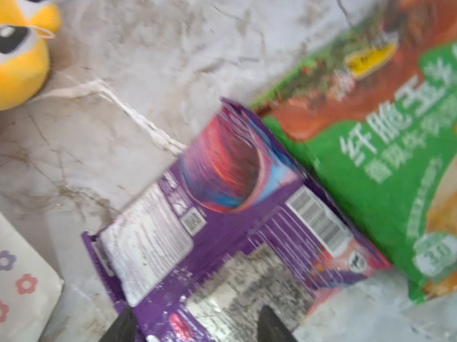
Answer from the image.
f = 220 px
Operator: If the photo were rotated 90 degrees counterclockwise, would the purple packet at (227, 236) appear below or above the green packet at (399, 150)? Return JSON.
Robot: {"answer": "below"}
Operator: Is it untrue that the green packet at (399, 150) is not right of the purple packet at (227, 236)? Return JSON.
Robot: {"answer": "yes"}
